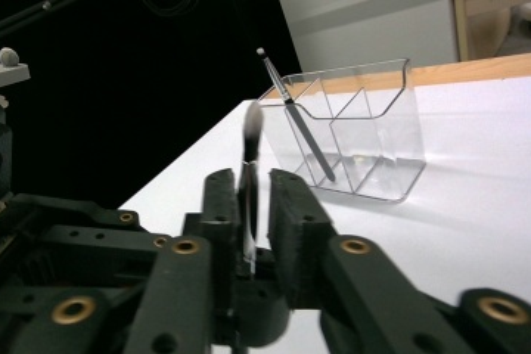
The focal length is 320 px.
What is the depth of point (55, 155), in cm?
110.1
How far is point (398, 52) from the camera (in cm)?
137.4
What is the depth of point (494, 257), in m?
0.201
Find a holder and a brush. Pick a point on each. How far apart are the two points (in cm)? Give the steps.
Holder: pixel (354, 105), depth ~ 28.5 cm
Brush: pixel (289, 103), depth ~ 27.8 cm
Gap across the image ~ 5.9 cm
Depth gap = 28.5 - 27.8 = 0.7 cm
Distance = sqrt(gap across the image**2 + depth gap**2) = sqrt(5.9**2 + 0.7**2) = 5.9 cm
